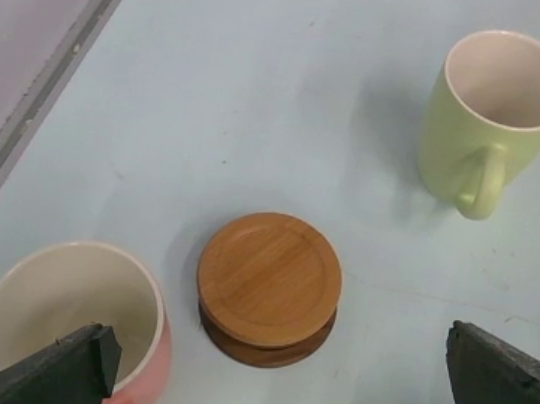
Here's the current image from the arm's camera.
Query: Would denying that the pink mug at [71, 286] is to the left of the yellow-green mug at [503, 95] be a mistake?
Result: yes
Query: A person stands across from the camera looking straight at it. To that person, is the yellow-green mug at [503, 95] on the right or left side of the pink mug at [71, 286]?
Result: left
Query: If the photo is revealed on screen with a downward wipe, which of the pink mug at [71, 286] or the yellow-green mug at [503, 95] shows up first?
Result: the yellow-green mug
